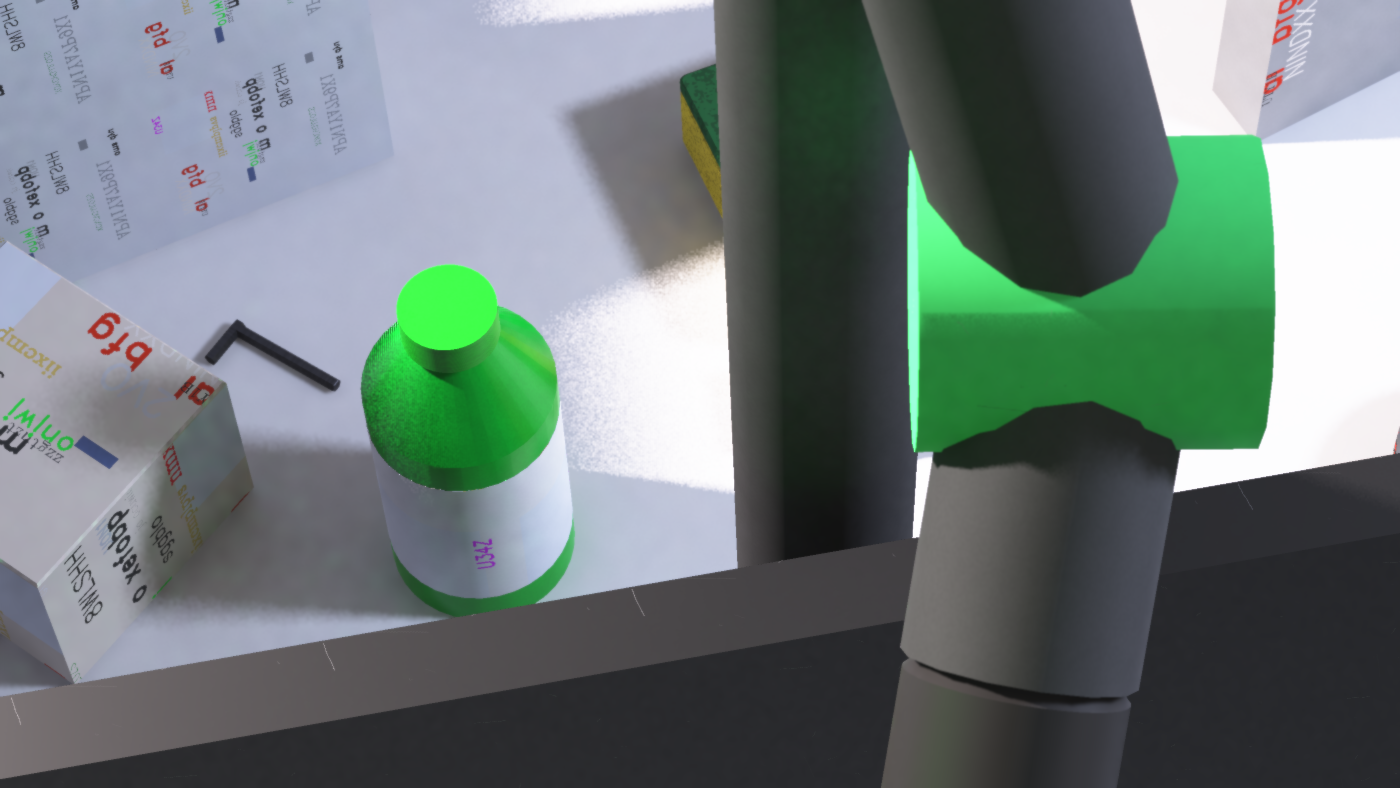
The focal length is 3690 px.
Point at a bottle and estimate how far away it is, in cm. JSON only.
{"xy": [468, 447], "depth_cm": 111.1}
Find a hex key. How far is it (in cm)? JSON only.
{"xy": [272, 351], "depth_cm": 124.9}
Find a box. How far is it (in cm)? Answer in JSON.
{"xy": [99, 466], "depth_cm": 115.2}
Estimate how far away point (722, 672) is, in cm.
82.4
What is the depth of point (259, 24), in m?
1.201
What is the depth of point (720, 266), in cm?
126.7
